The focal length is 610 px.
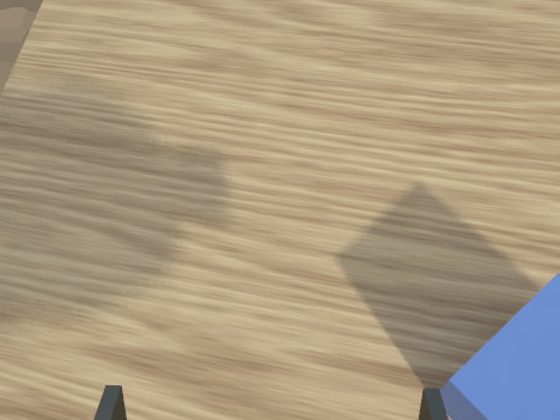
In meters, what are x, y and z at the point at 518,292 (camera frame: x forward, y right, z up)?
(0.289, 0.112, -0.039)

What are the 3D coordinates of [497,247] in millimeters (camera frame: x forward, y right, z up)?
(298, 106, -18)

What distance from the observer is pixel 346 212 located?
317mm

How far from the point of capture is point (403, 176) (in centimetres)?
32.0

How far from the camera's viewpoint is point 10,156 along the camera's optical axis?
1.186 ft

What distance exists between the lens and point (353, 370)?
287 mm

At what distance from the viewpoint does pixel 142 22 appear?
1.264 feet

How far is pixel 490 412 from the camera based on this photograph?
206 millimetres

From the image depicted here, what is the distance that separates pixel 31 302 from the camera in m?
0.324

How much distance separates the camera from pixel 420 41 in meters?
0.349

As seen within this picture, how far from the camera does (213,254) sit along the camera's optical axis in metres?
0.319

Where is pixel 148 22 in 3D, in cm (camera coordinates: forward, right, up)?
(38.5, -8.2, 11.8)
